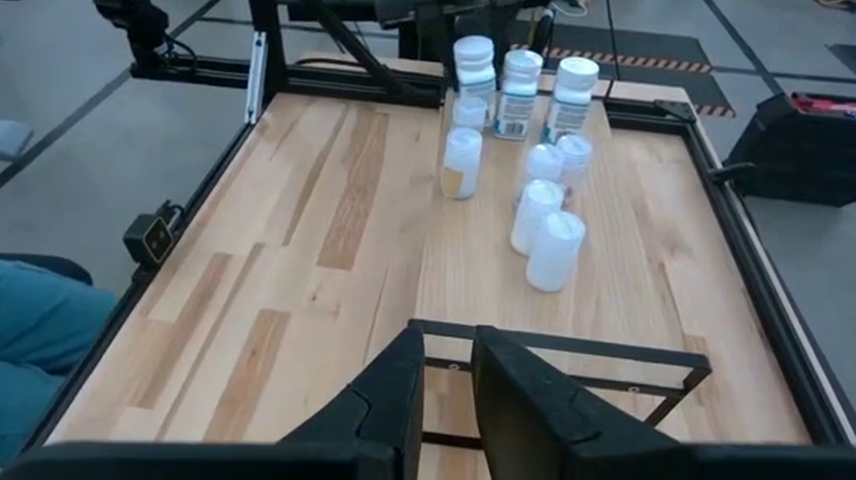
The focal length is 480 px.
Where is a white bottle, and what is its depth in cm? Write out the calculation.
Position in the image: (577, 77)
Edges: (551, 97), (589, 105)
Size in pixels = sqrt((589 - 551)^2 + (105 - 97)^2) = 39 px
Actual size ≈ 3.9 cm
Distance = focal length * actual size / size in pixels = 480 * 3.9 / 39 = 48.0 cm
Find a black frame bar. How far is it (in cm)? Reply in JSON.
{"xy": [666, 117], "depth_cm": 83.6}
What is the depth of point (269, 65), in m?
0.858
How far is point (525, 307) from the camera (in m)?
0.376
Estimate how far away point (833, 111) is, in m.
1.782
